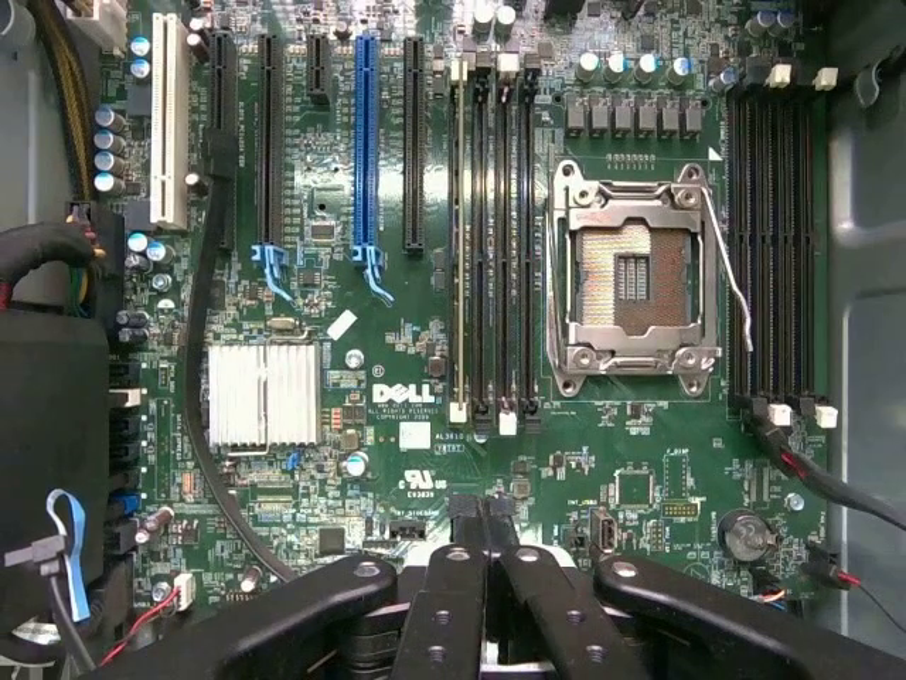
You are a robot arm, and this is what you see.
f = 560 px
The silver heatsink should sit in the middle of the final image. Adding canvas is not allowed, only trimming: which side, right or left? right
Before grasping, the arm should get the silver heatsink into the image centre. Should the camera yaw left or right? left
